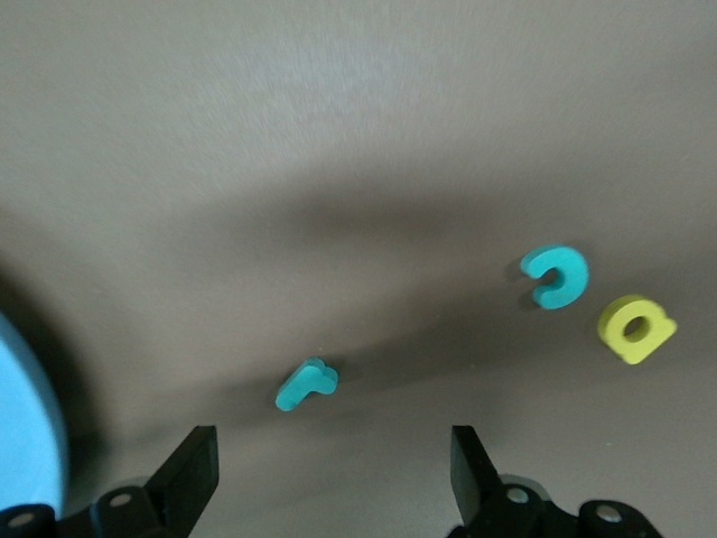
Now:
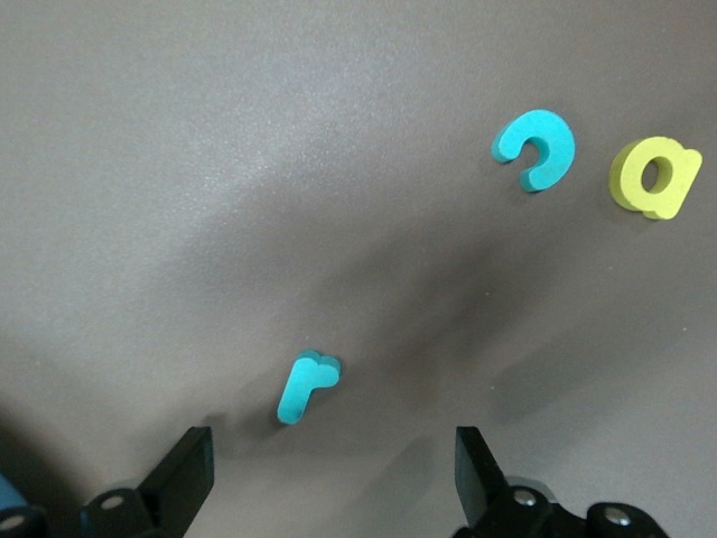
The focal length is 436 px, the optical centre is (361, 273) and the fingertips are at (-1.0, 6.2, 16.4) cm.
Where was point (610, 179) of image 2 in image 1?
[600, 318]
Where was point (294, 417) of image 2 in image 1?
[288, 406]
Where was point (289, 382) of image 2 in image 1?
[292, 378]
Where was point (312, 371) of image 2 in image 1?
[314, 377]
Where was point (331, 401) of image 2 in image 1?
[324, 403]
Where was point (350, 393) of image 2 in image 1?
[341, 402]
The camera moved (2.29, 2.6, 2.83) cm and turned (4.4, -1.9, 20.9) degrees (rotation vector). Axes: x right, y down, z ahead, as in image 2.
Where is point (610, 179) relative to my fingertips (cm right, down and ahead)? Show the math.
Same point in image 1: (600, 318)
Lens distortion: small
Corrected for the turn = (600, 318) rotated by (-4.4, 1.9, -20.9) degrees = (626, 259)
Parallax in y = 259 - 179 = 80 px
Pixels from centre = 259 - 273 = -14 px
Depth = (focal length · move down - pixels from centre · move ahead) / parallax = (436 · 2.6 - (-14) · 2.83) / 80 = (1133.6 - (-39.62)) / 80 = 1173.22 / 80 = 14.7 cm
Right of the camera = (x - centre x) · depth / focal length = (610 - 361) · 14.7 / 436 = 8.4 cm
Down from the camera = (y - centre y) · depth / focal length = (179 - 273) · 14.7 / 436 = -3.2 cm
From the fingertips = (right, down, depth) - fingertips = (8.4, -3.2, 14.7) - (-1.0, 6.2, 16.4) = (9.4, -9.4, -1.7) cm
Between the fingers? no
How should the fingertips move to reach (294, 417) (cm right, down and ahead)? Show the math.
Same point in image 1: (288, 406)
Lens distortion: small
Corrected for the turn = (288, 406) rotated by (-4.4, 1.9, -20.9) degrees = (360, 458)
Parallax in x = 360 - 294 = 66 px
Pixels from centre = 360 - 361 = -1 px
Depth = (focal length · move right - pixels from centre · move ahead) / parallax = (436 · 2.29 - (-1) · 2.83) / 66 = (998.44 - (-2.83)) / 66 = 1001.27 / 66 = 15.2 cm
Right of the camera = (x - centre x) · depth / focal length = (294 - 361) · 15.2 / 436 = -2.3 cm
Down from the camera = (y - centre y) · depth / focal length = (417 - 273) · 15.2 / 436 = 5.0 cm
From the fingertips = (right, down, depth) - fingertips = (-2.3, 5.0, 15.2) - (-1.0, 6.2, 16.4) = (-1.3, -1.2, -1.2) cm
Between the fingers? maybe
